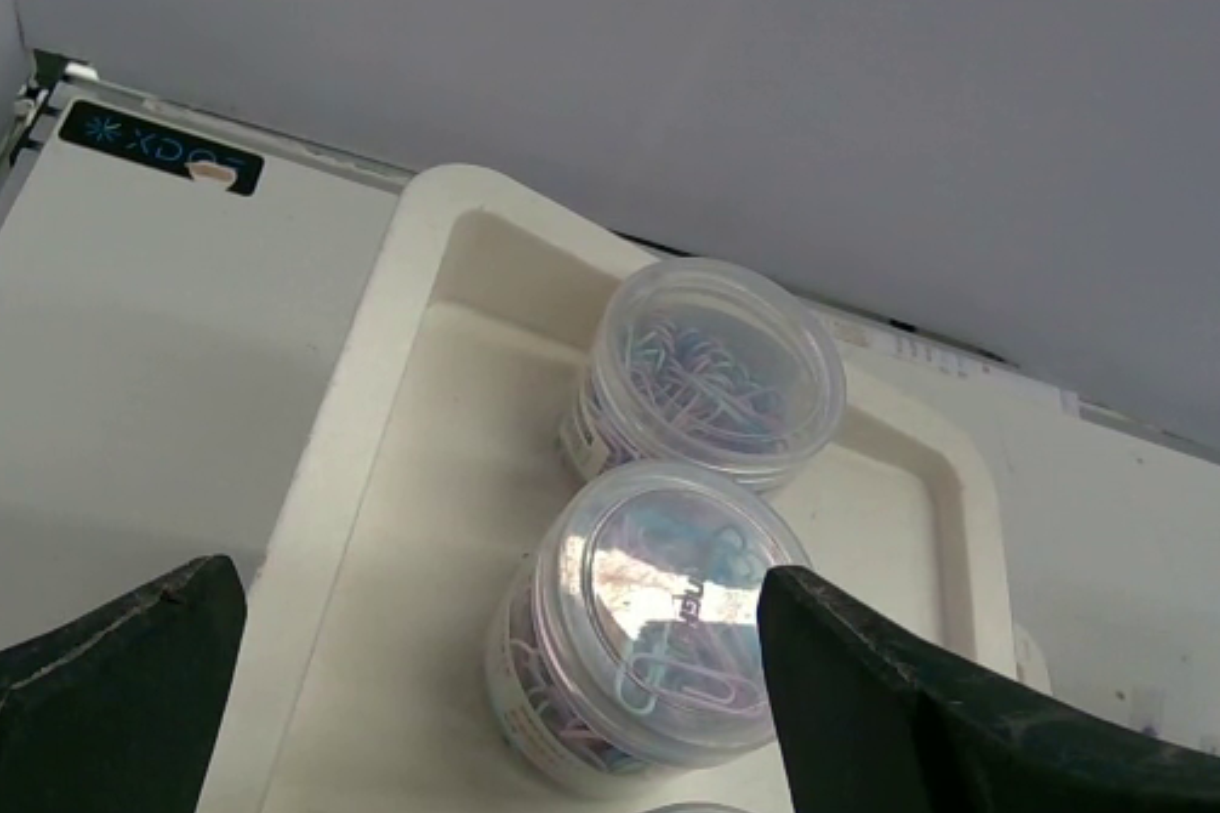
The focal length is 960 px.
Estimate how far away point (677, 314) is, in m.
0.221
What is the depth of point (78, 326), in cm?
48.5
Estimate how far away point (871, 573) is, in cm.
26.6
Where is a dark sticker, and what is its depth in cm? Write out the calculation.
Position in the image: (93, 127)
Endpoints: (66, 118), (258, 177)
Apparent size = √((258 - 66)² + (177 - 118)²) = 201 px
Real size ≈ 11.2 cm
Depth = focal length × real size / apparent size = 960 × 11.2 / 201 = 53.5 cm
